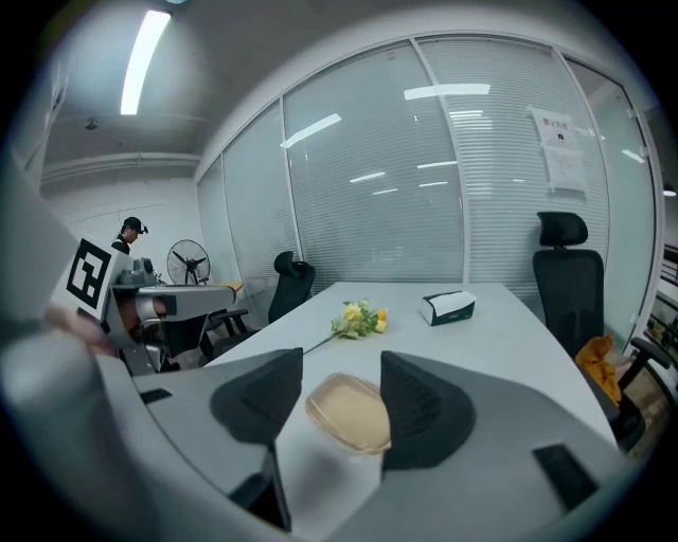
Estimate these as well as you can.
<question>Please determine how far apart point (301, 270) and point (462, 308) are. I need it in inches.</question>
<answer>approximately 36.3 in</answer>
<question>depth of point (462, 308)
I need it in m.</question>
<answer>approximately 0.432 m</answer>
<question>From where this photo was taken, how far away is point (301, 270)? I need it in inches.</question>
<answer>approximately 41.9 in</answer>
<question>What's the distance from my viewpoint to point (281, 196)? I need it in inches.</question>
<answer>approximately 45.9 in</answer>
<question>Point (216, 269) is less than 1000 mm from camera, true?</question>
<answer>no</answer>
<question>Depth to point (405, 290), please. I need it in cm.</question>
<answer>approximately 79.6 cm</answer>
